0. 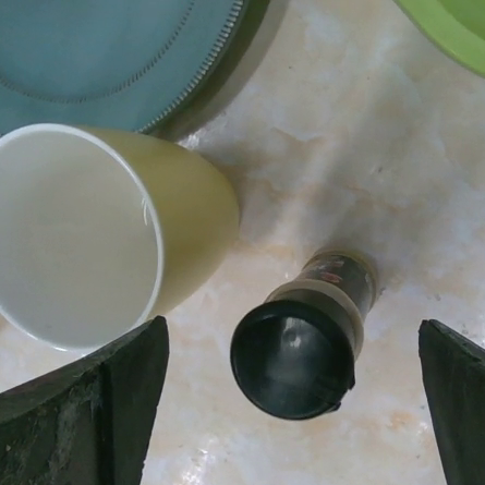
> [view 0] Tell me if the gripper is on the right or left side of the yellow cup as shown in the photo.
right
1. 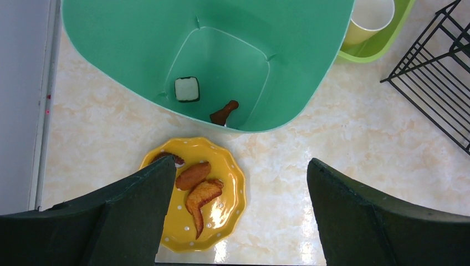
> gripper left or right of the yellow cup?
left
